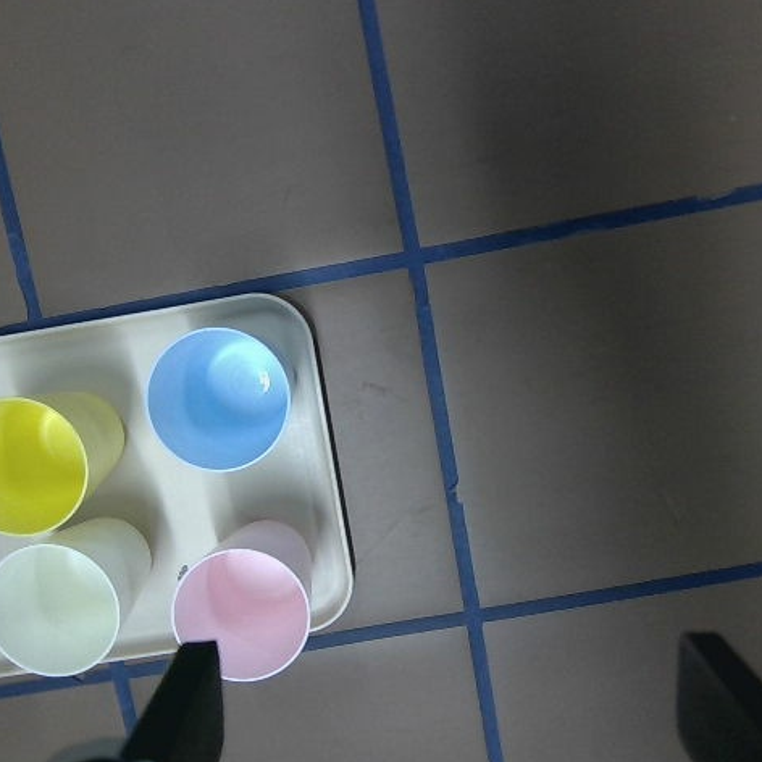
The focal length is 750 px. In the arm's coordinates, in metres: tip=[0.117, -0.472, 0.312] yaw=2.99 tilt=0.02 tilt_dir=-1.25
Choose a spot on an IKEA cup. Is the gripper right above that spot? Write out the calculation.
IKEA cup: at (218, 385)
Where the gripper would land: (414, 425)
Gap right in the picture ≈ -0.120 m
Gap up in the picture ≈ 0.030 m
Picture right, in the arm's axes = (cos(yaw), sin(yaw)) = (cos(2.99), sin(2.99)) = (-0.989, 0.151)
Picture up, in the arm's axes = (-sin(yaw), cos(yaw)) = (-0.151, -0.989)
Move = gap right × picture right + gap up × picture up = -0.120 × (-0.989, 0.151) + 0.030 × (-0.151, -0.989) = (0.114, -0.048) m
Target = tip + move = (0.117, -0.472) + (0.114, -0.048) = (0.231, -0.520) m
Length of the move = √(0.114² + (-0.048)²) = 0.124 m
Lined up (within 0.02 m)? 0.124 ≥ 0.02, so no
